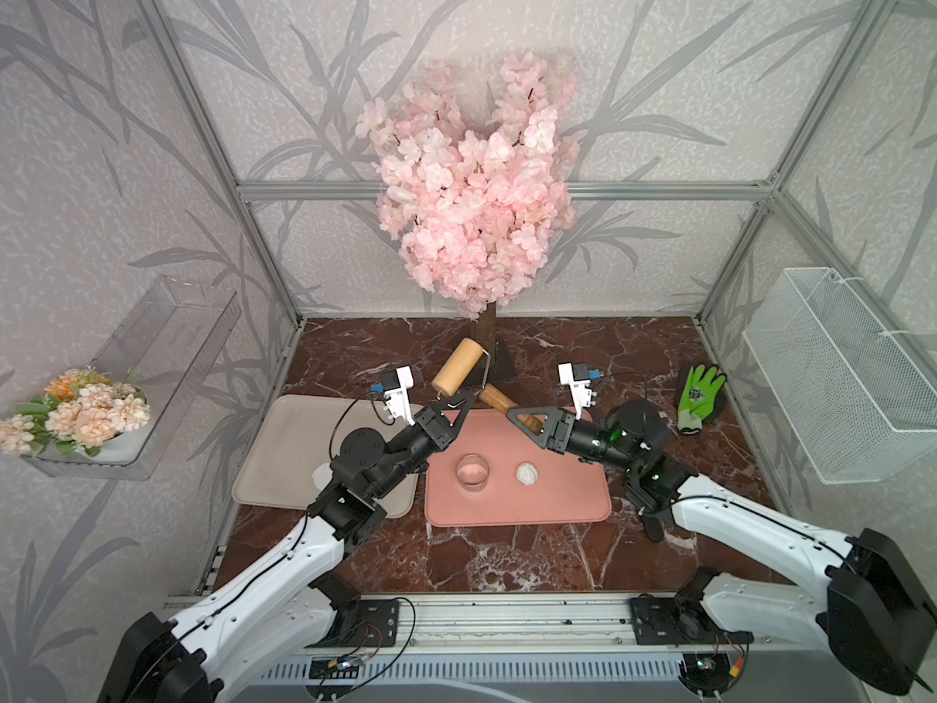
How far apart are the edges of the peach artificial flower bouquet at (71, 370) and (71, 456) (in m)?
0.124
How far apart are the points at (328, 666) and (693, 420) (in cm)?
87.0
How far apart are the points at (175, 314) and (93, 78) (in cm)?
37.1
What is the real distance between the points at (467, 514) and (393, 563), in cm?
16.6
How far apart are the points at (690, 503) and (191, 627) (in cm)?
57.6
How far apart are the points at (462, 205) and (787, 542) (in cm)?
58.2
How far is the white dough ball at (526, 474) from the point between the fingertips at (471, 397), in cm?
29.8
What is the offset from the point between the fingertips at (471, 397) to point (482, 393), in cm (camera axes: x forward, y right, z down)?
0.1, 1.7, -0.6
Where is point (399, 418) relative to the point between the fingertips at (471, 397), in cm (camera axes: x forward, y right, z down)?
-3.7, -10.8, 2.8
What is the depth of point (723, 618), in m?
0.614
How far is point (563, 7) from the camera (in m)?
0.732
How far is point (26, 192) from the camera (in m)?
0.537
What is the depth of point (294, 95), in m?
0.829
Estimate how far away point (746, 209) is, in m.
1.025
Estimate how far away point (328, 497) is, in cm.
58.9
